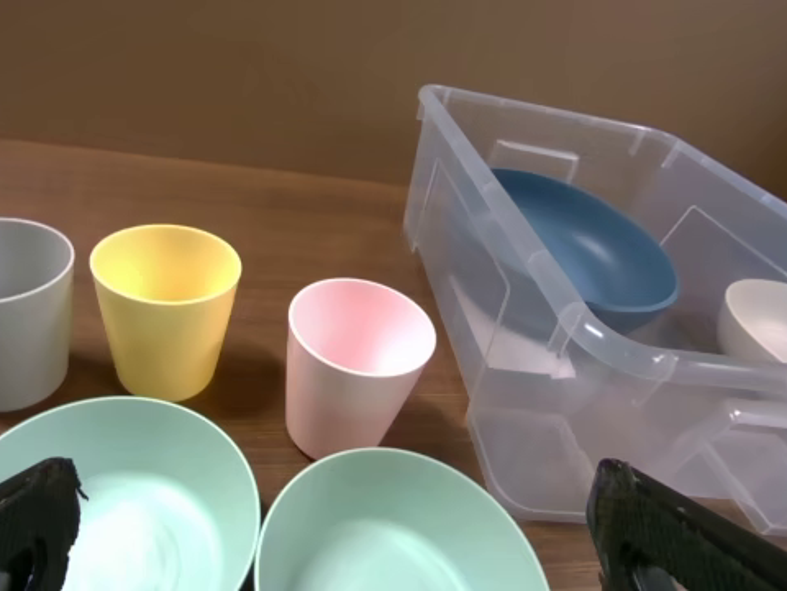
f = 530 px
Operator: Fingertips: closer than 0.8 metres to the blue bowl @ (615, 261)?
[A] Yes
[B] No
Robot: A
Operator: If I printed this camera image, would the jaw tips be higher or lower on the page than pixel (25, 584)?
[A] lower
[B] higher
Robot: B
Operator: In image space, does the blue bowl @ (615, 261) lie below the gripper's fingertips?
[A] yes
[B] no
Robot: B
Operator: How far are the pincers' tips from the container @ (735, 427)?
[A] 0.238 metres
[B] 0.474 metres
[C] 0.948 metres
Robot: A
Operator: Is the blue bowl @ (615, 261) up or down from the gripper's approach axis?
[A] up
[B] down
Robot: B
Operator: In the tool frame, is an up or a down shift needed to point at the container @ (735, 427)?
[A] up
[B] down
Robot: B
